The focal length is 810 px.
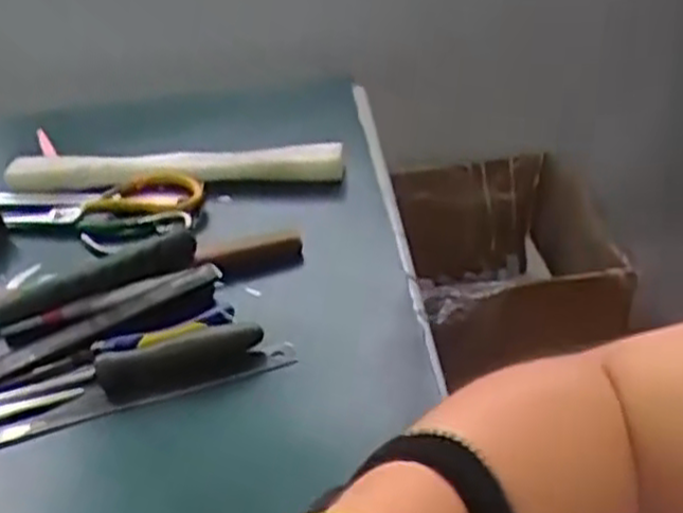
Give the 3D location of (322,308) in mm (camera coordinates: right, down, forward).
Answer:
(-13, 37, 565)

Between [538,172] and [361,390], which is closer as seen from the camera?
[361,390]

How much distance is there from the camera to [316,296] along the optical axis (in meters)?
0.580

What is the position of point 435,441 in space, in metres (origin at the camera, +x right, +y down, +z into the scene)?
(0.030, 0.058, 0.254)

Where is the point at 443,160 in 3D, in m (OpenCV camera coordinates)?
(0.166, -0.156, 1.319)

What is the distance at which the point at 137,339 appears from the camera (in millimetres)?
521

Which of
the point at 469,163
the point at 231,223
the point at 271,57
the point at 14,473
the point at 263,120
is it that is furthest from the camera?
the point at 469,163

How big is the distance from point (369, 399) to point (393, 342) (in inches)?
1.58

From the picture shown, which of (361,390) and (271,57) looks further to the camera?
(271,57)

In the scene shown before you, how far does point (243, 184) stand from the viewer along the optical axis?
0.700 meters

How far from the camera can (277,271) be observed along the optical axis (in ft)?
2.016

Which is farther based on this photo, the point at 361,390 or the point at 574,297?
the point at 574,297

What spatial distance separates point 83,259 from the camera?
658 millimetres

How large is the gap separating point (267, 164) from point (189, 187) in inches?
2.75

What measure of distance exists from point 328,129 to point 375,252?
386 millimetres

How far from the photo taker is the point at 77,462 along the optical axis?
1.629 ft

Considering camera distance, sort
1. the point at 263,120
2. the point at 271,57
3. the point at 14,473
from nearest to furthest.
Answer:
the point at 14,473
the point at 271,57
the point at 263,120

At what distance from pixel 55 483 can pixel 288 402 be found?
0.149 m

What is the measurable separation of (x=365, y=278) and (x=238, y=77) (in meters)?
0.481

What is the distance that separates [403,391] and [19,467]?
23.5 cm

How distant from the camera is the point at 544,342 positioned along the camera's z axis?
3.751ft

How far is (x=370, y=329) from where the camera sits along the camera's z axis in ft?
1.788

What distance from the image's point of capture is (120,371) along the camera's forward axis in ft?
1.658
